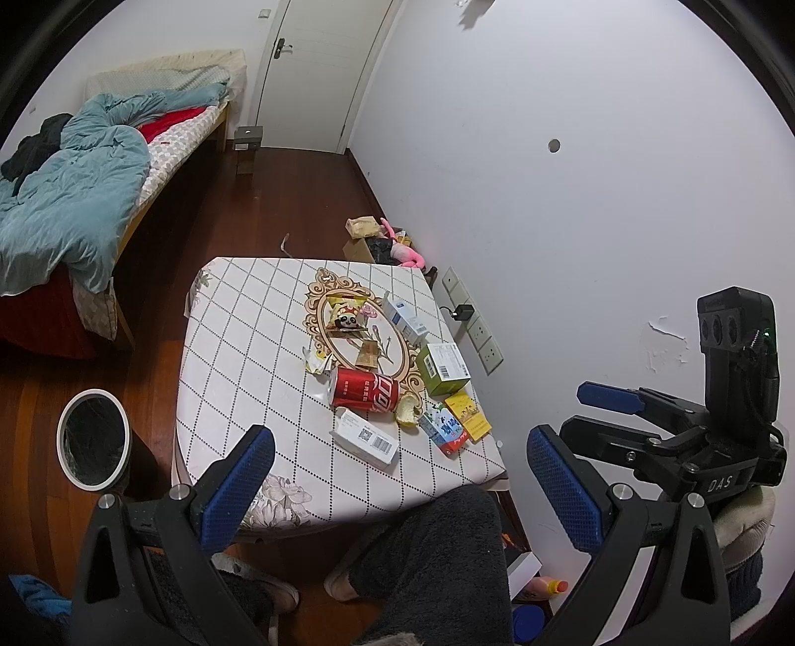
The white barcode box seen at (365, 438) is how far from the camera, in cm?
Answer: About 45.1 cm
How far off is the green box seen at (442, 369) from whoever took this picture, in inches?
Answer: About 22.0 in
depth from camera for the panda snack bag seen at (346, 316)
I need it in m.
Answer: About 0.585 m
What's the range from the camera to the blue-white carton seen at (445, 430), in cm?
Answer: About 50.8 cm
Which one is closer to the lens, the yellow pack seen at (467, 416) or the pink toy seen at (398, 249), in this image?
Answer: The yellow pack
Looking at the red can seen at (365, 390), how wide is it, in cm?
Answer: About 6.4 cm
